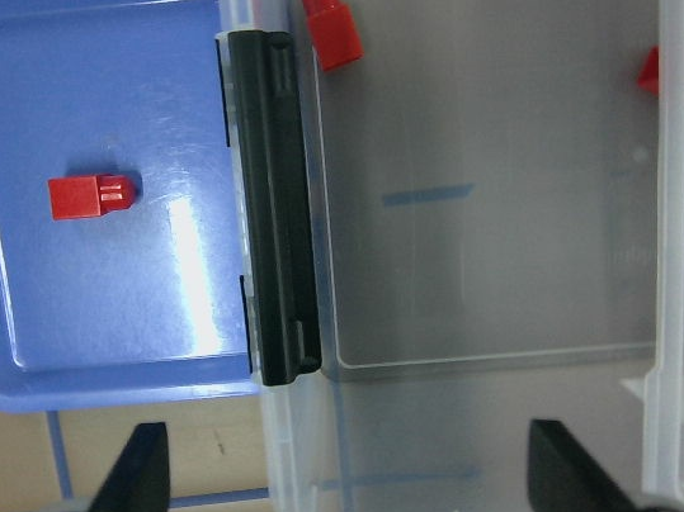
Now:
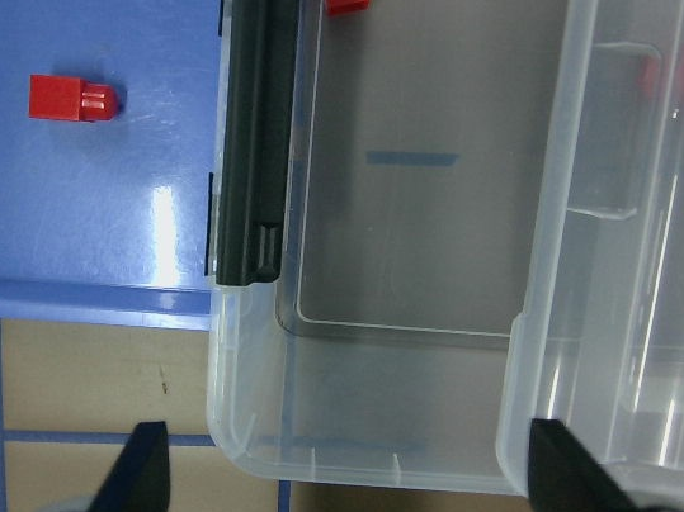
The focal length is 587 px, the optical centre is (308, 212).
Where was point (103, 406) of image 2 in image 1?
hidden
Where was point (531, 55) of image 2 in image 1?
[530, 75]
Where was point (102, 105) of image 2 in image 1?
[120, 196]
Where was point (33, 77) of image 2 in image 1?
[51, 182]
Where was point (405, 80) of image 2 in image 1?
[409, 121]
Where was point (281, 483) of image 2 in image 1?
out of view
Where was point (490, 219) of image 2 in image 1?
[513, 242]
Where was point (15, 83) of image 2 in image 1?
[33, 184]
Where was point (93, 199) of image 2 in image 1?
[125, 283]
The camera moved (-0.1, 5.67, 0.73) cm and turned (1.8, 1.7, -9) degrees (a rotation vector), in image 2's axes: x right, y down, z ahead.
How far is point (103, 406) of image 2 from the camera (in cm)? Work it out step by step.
In image 1: hidden, so can't triangulate
Depth ≈ 47.7 cm
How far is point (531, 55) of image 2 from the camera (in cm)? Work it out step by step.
In image 1: (530, 75)
Lens distortion: small
Corrected for the turn = (530, 75) rotated by (-1.8, -1.7, 9) degrees = (526, 130)
Parallax in y = 130 - 55 = 75 px
Pixels from centre = 130 - 212 = -82 px
Depth = (focal length · move down - pixels from centre · move ahead) / parallax = (587 · 5.67 - (-82) · 0.73) / 75 = (3328.29 - (-59.86)) / 75 = 3388.15 / 75 = 45.2 cm
